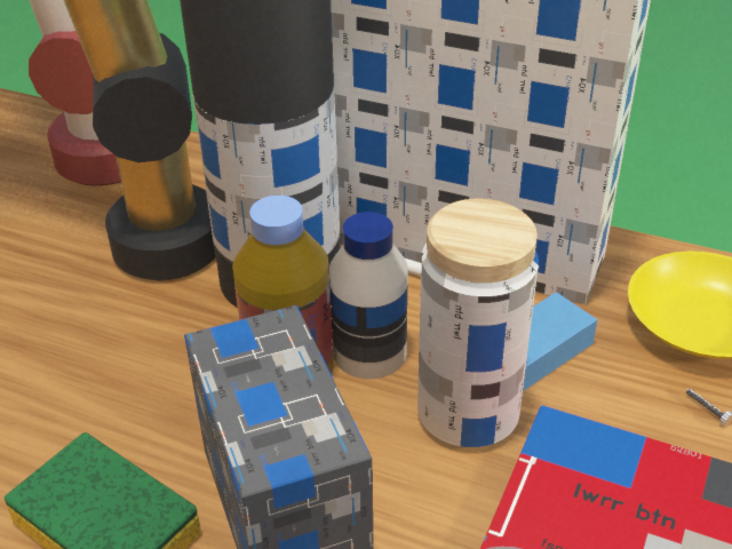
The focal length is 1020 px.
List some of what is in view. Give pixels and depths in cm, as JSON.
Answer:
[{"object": "bottle", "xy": [368, 299], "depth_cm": 60.9}, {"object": "box", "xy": [280, 436], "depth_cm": 48.9}, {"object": "jar", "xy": [475, 320], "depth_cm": 53.7}, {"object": "sponge", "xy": [100, 503], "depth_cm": 55.1}]

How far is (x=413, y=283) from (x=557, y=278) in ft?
0.33

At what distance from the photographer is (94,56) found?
633 millimetres

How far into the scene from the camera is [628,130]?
6.649 feet

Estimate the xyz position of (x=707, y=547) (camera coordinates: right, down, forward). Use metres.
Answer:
(0.181, 0.144, 0.543)

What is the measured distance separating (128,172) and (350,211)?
0.523ft

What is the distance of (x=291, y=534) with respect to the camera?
0.49 m

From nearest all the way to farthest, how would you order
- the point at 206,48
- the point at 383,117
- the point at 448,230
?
the point at 448,230 → the point at 206,48 → the point at 383,117

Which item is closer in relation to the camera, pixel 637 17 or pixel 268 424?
pixel 268 424

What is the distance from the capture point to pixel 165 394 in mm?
646

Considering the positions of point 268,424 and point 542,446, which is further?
point 542,446

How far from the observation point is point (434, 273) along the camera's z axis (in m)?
0.54

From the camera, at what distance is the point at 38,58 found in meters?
0.76

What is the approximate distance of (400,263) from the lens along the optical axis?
2.024ft

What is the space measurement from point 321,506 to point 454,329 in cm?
12.1

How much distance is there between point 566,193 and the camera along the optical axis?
0.66m

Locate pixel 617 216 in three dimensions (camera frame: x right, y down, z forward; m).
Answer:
(0.445, -0.102, 1.814)

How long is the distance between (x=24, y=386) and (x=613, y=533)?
0.37 metres
